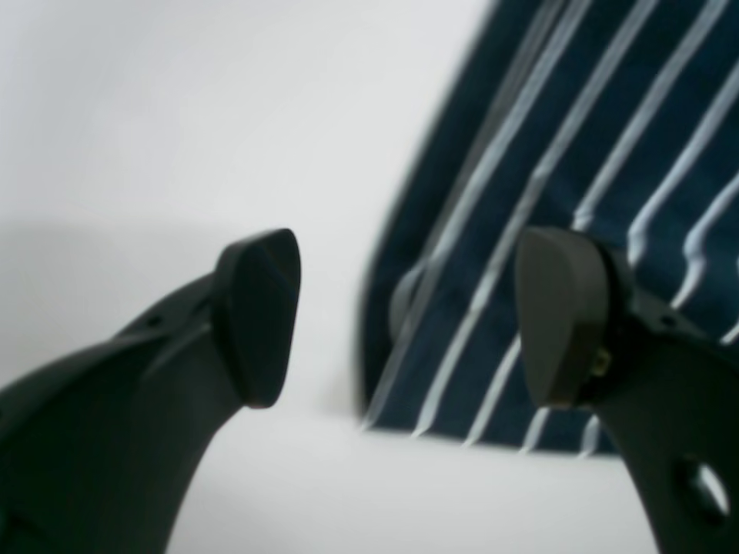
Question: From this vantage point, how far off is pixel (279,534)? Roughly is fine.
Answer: 9 inches.

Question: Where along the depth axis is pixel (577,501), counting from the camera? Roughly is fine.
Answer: 8 inches.

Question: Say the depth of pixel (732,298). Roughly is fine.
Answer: 7 inches.

